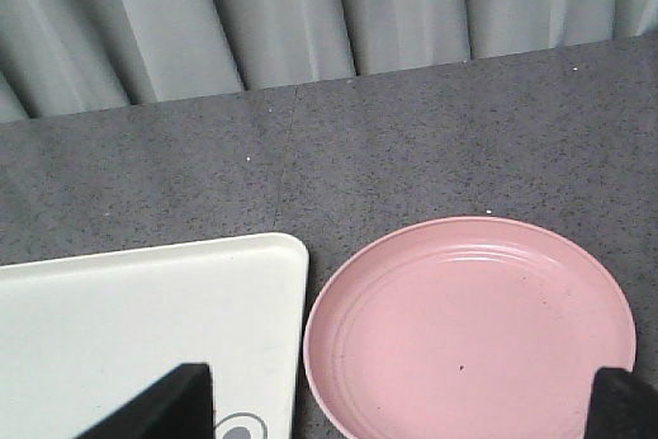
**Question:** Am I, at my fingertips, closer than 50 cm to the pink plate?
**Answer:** yes

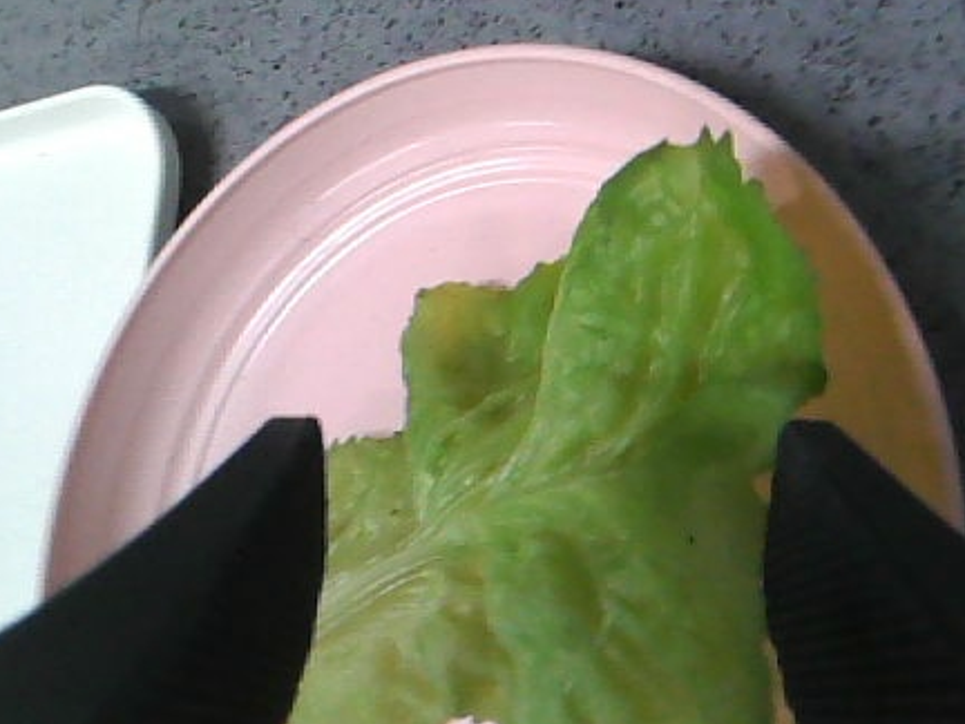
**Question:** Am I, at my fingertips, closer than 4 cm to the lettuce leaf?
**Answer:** no

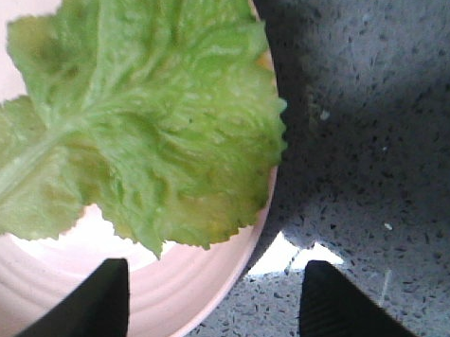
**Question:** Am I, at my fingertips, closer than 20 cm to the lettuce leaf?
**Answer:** yes

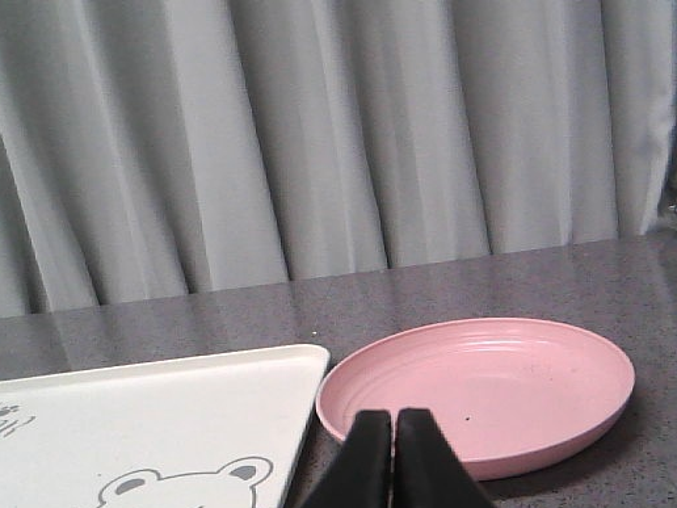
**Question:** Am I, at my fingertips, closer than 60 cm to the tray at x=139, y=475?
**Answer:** yes

